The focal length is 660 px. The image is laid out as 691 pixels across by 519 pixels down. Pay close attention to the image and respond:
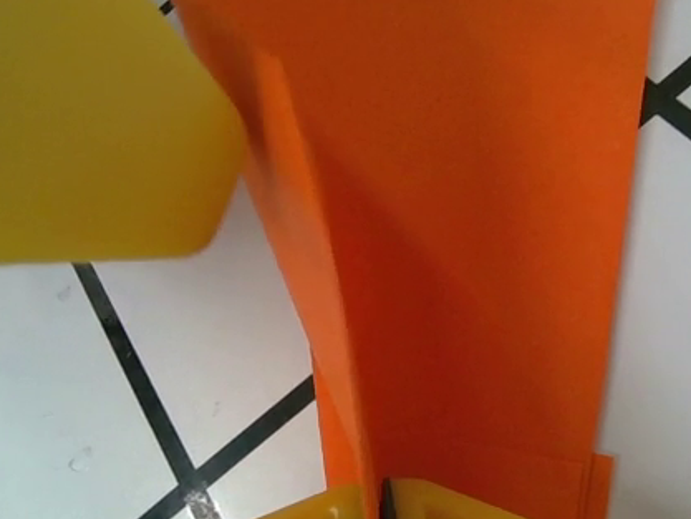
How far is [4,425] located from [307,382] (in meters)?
0.067

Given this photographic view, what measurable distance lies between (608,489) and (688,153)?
0.052 m

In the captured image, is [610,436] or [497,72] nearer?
[610,436]

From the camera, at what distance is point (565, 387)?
93 mm

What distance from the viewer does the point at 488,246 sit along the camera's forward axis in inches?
4.14

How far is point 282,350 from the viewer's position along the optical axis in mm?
114

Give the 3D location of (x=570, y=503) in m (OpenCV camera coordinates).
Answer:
(0.031, 0.033, 0.088)

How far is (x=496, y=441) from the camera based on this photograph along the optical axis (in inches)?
3.72

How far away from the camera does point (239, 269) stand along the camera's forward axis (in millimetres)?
123

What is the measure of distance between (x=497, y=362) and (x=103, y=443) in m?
0.074

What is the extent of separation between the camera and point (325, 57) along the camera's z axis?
0.130 metres

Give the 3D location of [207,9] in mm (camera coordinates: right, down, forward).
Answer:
(-29, -54, 142)

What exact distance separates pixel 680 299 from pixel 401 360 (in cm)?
4.2

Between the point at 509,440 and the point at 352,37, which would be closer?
the point at 509,440

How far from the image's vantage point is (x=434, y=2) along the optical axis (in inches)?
4.94

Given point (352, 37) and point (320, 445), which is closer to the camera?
point (320, 445)

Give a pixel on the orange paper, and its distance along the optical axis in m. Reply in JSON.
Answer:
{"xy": [484, 203], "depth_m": 0.108}

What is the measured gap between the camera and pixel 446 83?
0.388ft
